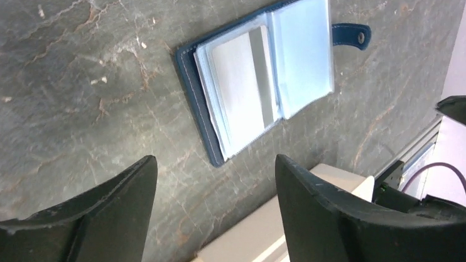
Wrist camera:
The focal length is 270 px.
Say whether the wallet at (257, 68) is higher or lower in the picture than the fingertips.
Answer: Higher
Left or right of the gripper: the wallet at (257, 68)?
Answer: Right
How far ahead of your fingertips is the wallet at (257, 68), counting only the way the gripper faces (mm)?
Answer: Approximately 89 mm
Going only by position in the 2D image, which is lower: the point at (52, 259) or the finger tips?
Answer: The point at (52, 259)
